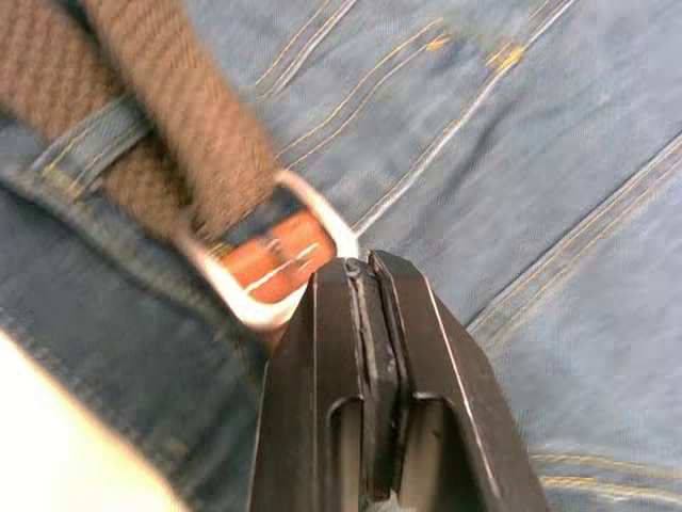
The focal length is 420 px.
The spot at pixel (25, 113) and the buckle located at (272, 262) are 3.7 in apart.
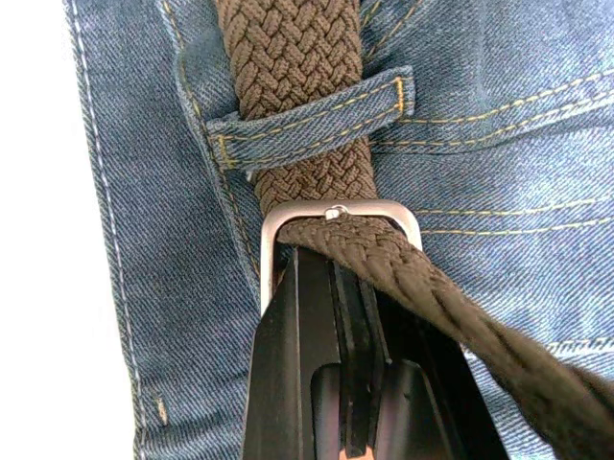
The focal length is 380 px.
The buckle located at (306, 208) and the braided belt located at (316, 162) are 0.6 in apart.
